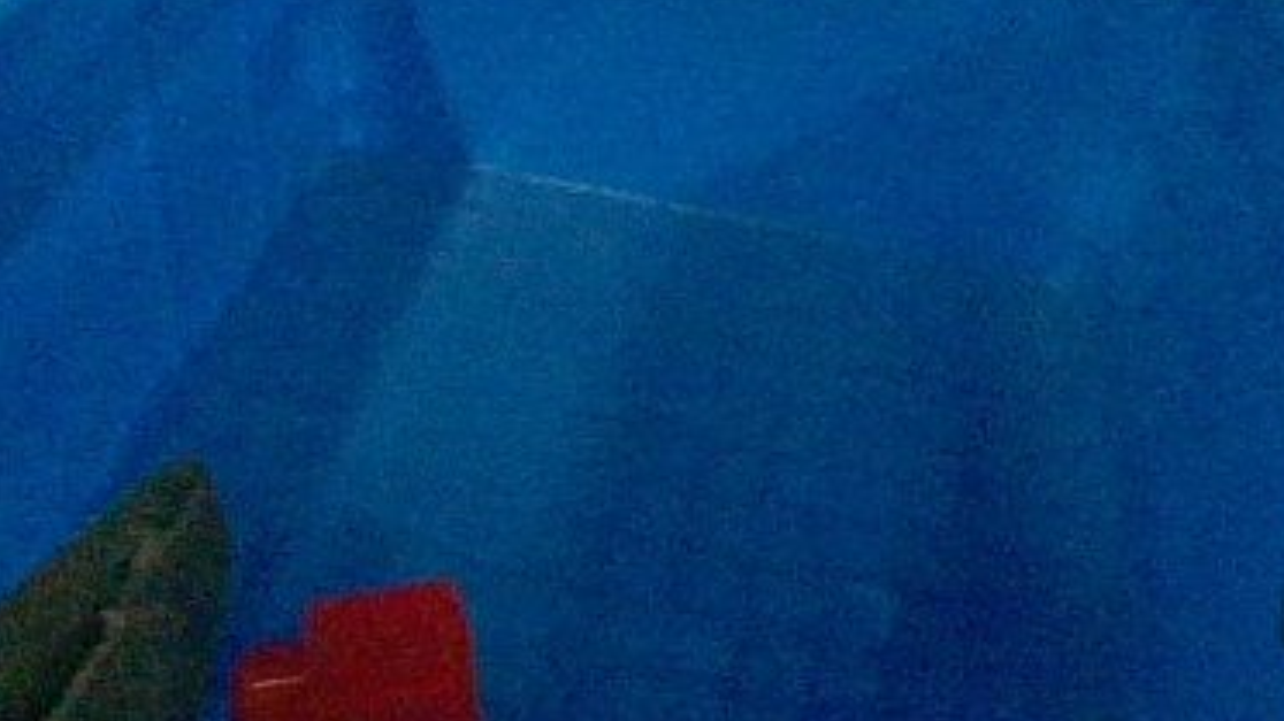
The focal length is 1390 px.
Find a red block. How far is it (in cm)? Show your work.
Location: (367, 670)
Edges: (233, 702), (474, 662)
Span in the image = sqrt((474 - 233)**2 + (702 - 662)**2) = 244 px
Real span ~ 6.2 cm
Distance from the camera = focal length * real span / span in the image = 1390 * 6.2 / 244 = 35.3 cm
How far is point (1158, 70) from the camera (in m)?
0.459
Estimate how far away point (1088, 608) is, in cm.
40.8
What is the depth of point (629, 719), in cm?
37.1
